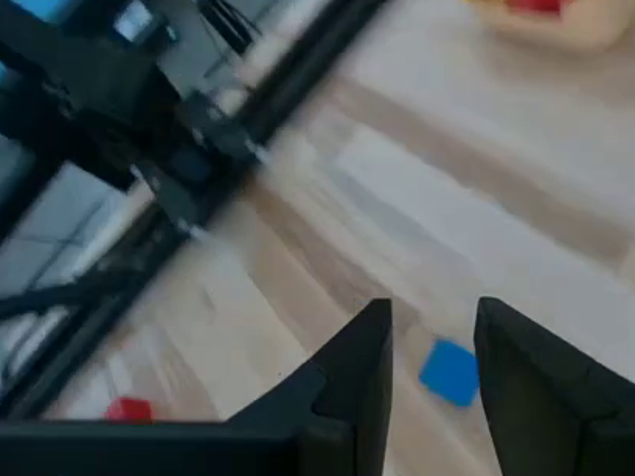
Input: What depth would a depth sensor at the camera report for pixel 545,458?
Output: 66 mm
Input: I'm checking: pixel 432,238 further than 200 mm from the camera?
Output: yes
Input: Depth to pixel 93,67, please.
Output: 463 mm
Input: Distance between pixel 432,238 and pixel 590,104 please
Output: 147 mm
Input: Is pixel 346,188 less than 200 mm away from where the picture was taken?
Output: no
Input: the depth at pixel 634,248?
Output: 272 mm
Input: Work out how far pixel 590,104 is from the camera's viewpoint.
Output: 333 mm
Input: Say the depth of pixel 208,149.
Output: 542 mm
